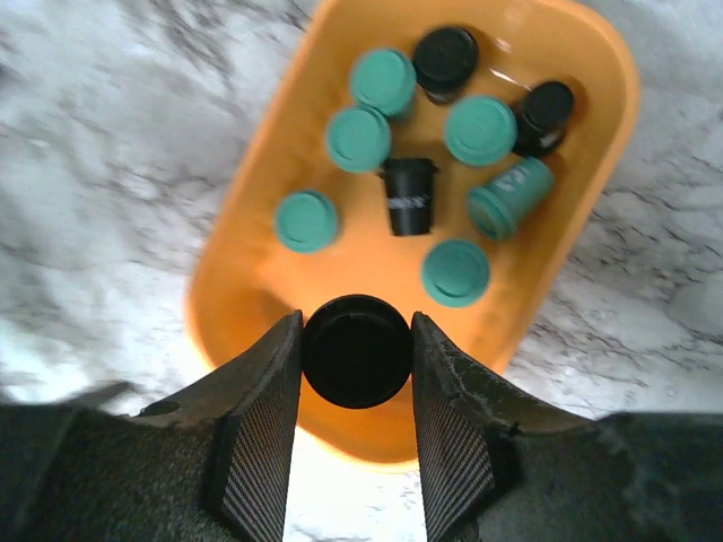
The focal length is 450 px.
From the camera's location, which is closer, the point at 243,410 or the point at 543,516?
the point at 543,516

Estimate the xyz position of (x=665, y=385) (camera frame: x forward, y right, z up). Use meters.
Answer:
(0.251, 0.173, -0.064)

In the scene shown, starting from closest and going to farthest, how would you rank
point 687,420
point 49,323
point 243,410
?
point 687,420
point 243,410
point 49,323

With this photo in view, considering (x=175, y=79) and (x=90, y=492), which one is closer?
(x=90, y=492)

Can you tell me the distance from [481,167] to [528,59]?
0.205ft

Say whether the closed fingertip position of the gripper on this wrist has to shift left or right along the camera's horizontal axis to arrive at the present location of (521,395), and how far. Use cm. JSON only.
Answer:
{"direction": "right", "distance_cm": 3.4}

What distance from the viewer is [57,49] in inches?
13.19

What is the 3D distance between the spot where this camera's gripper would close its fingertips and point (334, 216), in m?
0.113

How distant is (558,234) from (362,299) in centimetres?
11.8

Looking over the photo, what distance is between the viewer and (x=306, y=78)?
23.6cm

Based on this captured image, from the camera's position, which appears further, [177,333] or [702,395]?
[177,333]

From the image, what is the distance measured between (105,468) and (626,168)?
28.9 cm

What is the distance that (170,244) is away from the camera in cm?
31.4

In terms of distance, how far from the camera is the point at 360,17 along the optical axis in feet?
0.784

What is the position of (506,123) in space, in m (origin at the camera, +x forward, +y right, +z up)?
(0.225, 0.073, 0.076)

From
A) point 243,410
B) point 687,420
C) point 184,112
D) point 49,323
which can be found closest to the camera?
point 687,420

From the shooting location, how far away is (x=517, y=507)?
0.050 meters

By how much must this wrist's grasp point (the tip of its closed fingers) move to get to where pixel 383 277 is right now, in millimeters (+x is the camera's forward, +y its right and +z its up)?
(131, 18, 16)

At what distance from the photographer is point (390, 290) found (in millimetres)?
278

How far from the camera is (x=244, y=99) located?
0.303 meters

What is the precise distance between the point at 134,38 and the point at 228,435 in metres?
0.355

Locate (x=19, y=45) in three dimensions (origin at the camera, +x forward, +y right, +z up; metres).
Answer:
(0.342, -0.267, 0.177)

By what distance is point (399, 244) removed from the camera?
0.910 ft

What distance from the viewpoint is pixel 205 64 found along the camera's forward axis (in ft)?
1.015

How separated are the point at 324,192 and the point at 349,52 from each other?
84 millimetres

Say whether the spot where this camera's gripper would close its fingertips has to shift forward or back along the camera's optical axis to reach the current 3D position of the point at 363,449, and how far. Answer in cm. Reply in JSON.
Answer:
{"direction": "forward", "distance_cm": 7.6}

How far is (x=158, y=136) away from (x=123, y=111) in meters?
0.036
